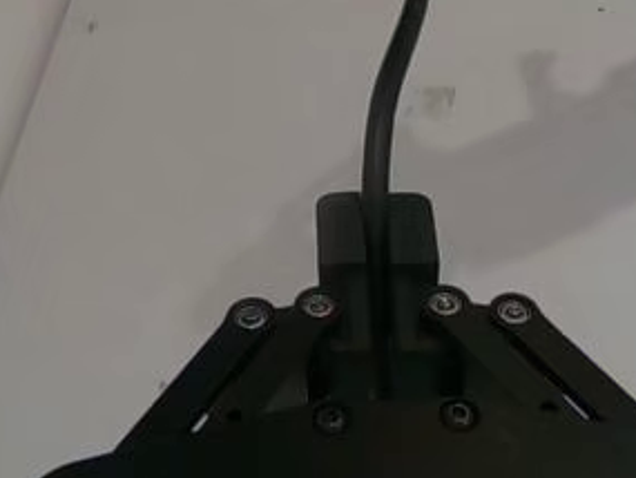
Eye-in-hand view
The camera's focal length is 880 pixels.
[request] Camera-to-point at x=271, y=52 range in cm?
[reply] approx. 56.4 centimeters
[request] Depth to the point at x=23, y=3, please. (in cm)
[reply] approx. 68.9 centimeters
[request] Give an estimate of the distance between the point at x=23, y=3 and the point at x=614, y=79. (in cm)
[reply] approx. 47.5 centimeters
